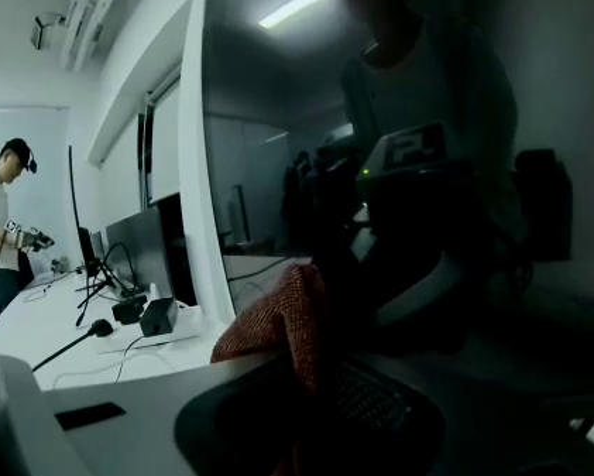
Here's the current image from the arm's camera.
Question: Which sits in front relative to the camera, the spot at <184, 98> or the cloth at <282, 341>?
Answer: the cloth at <282, 341>

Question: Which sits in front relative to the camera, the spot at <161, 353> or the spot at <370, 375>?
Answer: the spot at <370, 375>

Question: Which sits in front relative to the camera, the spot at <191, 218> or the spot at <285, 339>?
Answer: the spot at <285, 339>

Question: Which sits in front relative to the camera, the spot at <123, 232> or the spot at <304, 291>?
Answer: the spot at <304, 291>

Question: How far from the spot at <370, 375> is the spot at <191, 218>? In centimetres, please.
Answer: 54.2cm

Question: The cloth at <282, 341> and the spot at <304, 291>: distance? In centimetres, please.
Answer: 2.5cm

